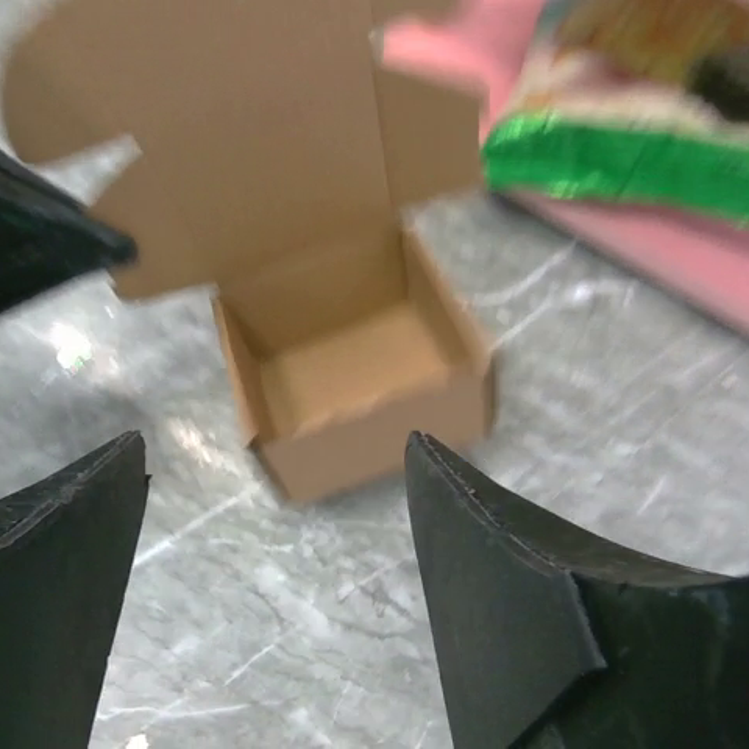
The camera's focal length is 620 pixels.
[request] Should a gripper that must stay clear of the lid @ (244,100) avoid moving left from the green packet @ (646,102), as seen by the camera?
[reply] yes
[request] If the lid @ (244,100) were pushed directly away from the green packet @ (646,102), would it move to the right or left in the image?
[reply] left
